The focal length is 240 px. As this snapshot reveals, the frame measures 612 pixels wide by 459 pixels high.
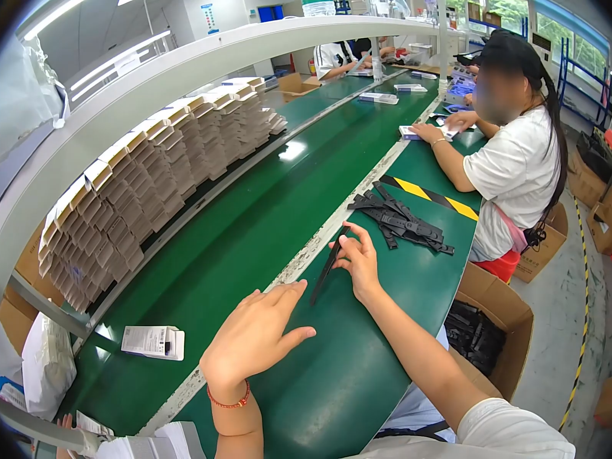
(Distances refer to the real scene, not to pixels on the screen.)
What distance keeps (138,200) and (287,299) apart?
2.043ft

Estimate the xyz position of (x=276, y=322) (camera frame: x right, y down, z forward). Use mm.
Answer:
(-30, 94, 225)

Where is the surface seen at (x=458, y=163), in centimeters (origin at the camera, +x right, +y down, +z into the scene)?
(42.2, -18.6, 53.5)

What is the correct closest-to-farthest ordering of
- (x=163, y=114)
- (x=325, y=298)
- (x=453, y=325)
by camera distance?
(x=325, y=298) < (x=163, y=114) < (x=453, y=325)

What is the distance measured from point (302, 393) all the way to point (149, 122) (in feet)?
2.838

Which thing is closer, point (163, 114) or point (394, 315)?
point (394, 315)

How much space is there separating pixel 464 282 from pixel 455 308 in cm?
14.1

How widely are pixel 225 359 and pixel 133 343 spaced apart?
0.432m

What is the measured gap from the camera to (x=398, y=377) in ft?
1.020

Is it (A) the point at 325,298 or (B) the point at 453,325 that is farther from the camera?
(B) the point at 453,325

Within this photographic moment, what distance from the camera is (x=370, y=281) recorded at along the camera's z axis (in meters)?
0.370

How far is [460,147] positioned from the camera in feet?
2.379

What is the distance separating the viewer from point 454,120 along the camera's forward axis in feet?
2.283

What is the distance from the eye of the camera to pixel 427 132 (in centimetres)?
68.5

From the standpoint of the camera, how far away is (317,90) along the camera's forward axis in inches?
64.32

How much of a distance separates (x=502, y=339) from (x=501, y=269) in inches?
12.44

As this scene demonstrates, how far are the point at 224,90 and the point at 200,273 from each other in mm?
625

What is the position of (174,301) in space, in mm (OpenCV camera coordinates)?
(-337, 180, 512)

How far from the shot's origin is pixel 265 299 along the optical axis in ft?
0.815

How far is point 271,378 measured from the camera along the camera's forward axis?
352mm

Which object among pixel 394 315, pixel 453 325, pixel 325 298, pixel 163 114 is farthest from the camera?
pixel 453 325

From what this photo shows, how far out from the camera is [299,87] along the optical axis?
8.866 feet
